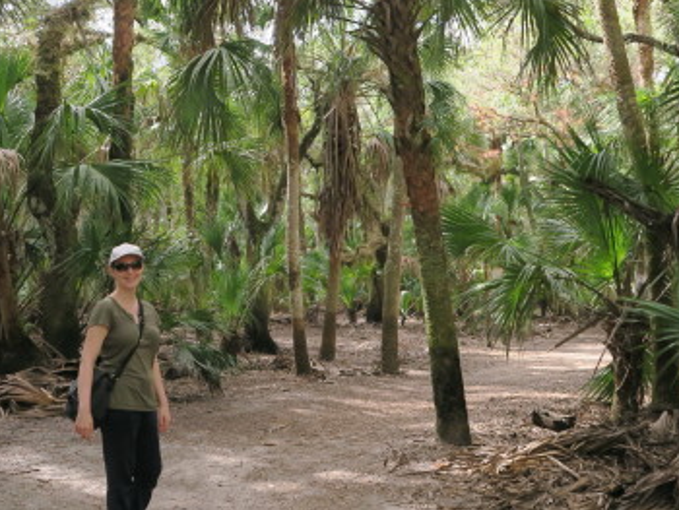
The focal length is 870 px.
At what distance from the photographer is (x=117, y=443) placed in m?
4.62

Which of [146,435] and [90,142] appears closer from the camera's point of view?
[146,435]

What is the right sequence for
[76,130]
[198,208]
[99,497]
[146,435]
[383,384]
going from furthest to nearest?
1. [198,208]
2. [383,384]
3. [76,130]
4. [99,497]
5. [146,435]

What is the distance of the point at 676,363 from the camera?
24.4 ft

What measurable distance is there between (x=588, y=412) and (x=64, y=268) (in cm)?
651

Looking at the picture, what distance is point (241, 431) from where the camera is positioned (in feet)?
29.9

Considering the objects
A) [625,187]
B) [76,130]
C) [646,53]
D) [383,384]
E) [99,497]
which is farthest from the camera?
[646,53]

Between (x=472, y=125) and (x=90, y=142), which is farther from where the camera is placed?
(x=472, y=125)

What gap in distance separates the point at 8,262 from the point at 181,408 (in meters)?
2.76

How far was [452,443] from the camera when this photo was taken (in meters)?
7.94

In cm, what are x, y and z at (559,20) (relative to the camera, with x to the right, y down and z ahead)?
(203, -218, 811)

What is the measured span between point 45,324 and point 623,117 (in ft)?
24.8

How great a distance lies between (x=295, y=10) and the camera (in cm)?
821

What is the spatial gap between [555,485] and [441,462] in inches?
52.3

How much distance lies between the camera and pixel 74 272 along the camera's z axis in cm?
1075

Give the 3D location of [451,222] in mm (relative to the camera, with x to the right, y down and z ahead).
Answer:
(1055, -321, 8402)

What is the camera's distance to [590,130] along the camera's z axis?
7.74m

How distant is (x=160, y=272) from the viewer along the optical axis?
35.9 ft

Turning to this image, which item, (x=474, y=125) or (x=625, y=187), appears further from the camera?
(x=474, y=125)

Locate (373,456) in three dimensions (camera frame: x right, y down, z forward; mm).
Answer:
(285, 1755, 7768)

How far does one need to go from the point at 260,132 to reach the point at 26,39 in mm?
4326

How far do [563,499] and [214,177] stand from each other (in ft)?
38.2

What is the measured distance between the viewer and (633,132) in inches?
326
